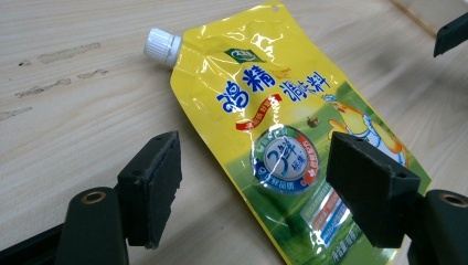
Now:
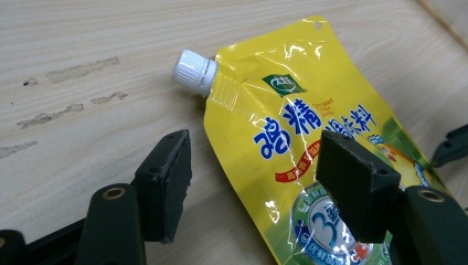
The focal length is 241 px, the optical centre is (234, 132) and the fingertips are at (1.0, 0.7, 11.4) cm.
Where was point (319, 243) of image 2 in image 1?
[273, 173]
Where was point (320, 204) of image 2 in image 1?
[274, 144]
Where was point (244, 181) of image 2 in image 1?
[209, 130]
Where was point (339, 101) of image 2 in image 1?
[295, 68]
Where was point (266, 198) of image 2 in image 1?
[228, 141]
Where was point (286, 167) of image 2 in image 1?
[245, 118]
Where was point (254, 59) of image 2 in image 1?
[217, 38]
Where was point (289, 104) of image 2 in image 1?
[247, 69]
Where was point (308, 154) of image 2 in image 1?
[263, 106]
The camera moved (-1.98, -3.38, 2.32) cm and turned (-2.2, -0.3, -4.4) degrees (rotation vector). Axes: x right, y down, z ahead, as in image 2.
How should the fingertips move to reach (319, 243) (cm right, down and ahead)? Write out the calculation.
Same point in image 1: (273, 173)
Lens distortion: small
Without the rotation = (273, 173) rotated by (2.2, 0.3, 4.4) degrees = (271, 166)
Parallax in y = 166 - 243 = -77 px
Pixels from centre = 166 - 132 = 34 px
Depth = (focal length * move down - pixels from centre * move ahead) / parallax = (241 * (-3.38) - 34 * 2.32) / (-77) = (-814.58 - 78.88) / (-77) = -893.46 / (-77) = 11.6 cm
Right of the camera = (x - centre x) * depth / focal length = (319 - 234) * 11.6 / 241 = 4.1 cm
Down from the camera = (y - centre y) * depth / focal length = (243 - 132) * 11.6 / 241 = 5.3 cm
Offset = (right, down, depth) - fingertips = (4.1, 5.3, 11.6) - (1.0, 0.7, 11.4) = (3.1, 4.6, 0.2) cm
Between the fingers? no
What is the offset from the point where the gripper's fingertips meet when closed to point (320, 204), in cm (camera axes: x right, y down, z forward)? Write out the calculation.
Same point in image 1: (274, 144)
Lens distortion: small
Without the rotation = (274, 144) rotated by (2.2, 0.3, 4.4) degrees = (275, 138)
Parallax in y = 138 - 204 = -66 px
Pixels from centre = 138 - 132 = 6 px
Depth = (focal length * move down - pixels from centre * move ahead) / parallax = (241 * (-3.38) - 6 * 2.32) / (-66) = (-814.58 - 13.92) / (-66) = -828.5 / (-66) = 12.6 cm
Right of the camera = (x - centre x) * depth / focal length = (320 - 234) * 12.6 / 241 = 4.5 cm
Down from the camera = (y - centre y) * depth / focal length = (204 - 132) * 12.6 / 241 = 3.8 cm
Offset = (right, down, depth) - fingertips = (4.5, 3.8, 12.6) - (1.0, 0.7, 11.4) = (3.5, 3.1, 1.2) cm
Between the fingers? no
